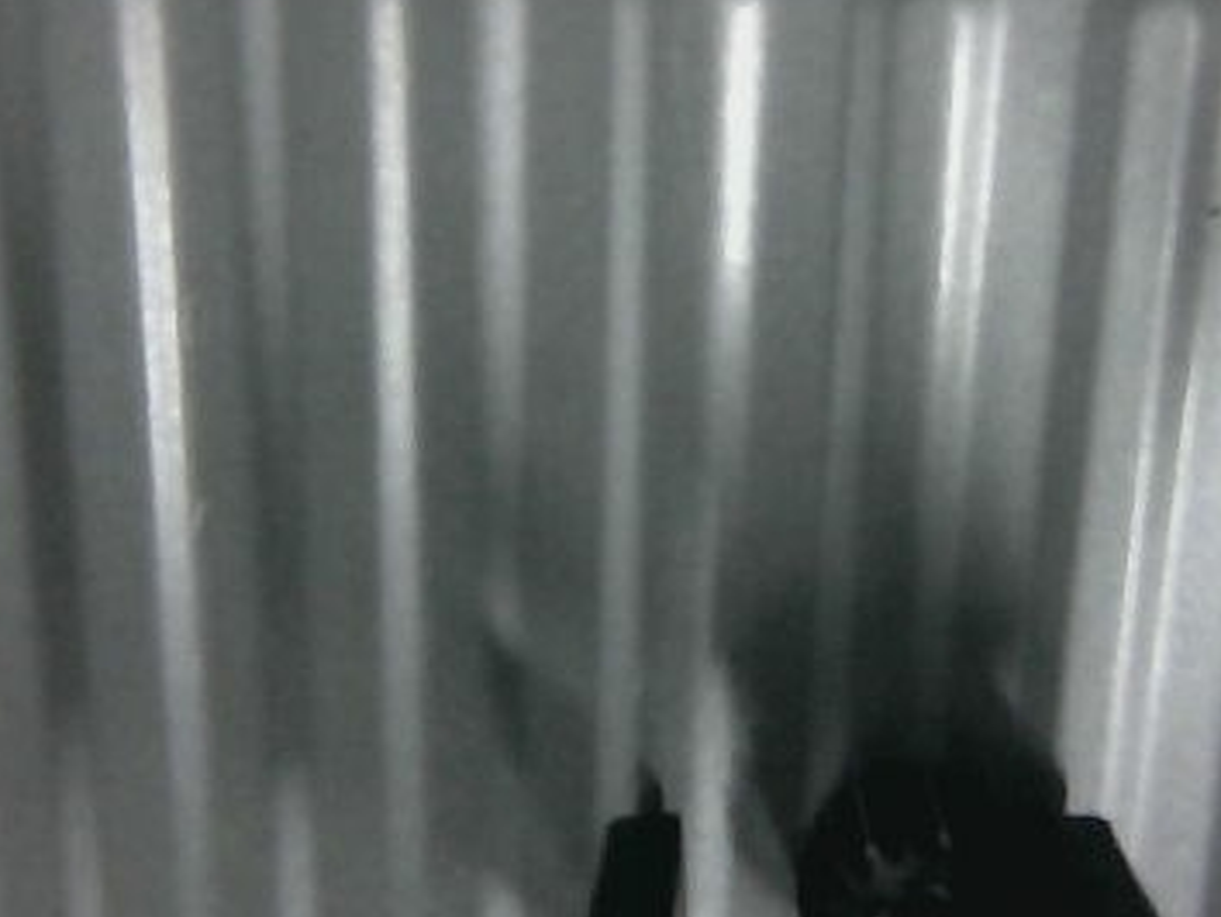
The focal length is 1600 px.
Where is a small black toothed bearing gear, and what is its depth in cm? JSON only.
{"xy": [912, 853], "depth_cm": 14.4}
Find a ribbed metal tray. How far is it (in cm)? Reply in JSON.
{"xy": [481, 191], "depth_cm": 13.9}
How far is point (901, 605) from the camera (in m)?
0.151
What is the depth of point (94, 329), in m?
0.141
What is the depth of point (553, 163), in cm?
13.9
